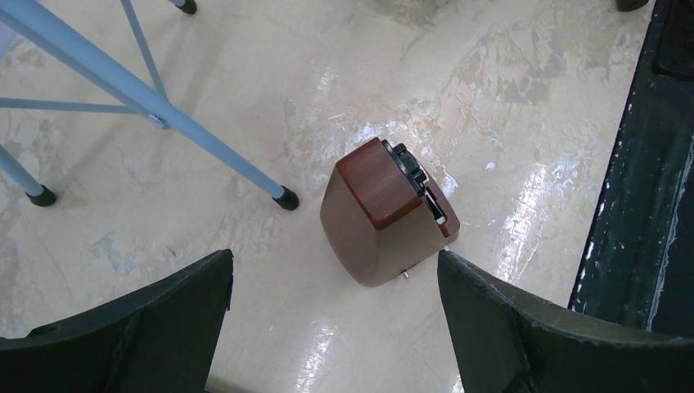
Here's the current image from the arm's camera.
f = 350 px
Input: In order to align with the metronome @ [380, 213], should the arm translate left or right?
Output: Right!
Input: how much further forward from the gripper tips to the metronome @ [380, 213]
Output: Looks like 18mm.
